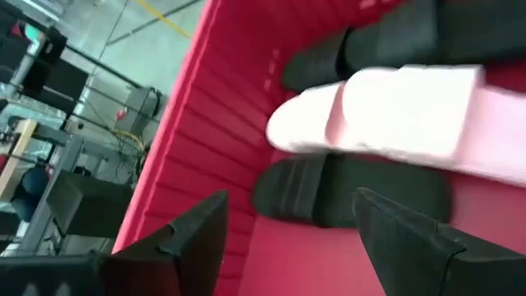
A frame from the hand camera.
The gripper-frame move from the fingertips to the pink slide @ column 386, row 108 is 11 cm right, 1 cm up and 16 cm forward.
